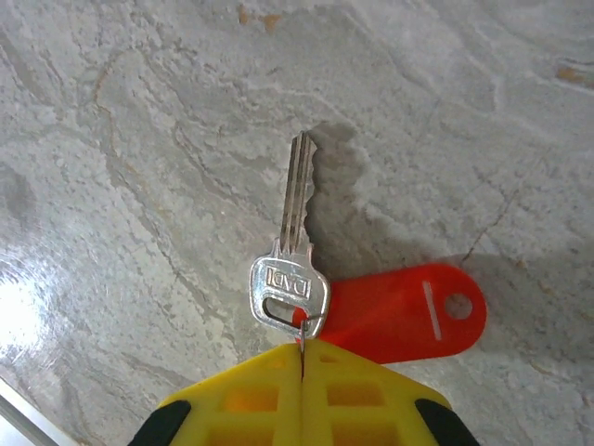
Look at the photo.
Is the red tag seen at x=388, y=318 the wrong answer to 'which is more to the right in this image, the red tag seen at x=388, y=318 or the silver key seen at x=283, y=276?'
No
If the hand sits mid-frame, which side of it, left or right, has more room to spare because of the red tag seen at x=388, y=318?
Left
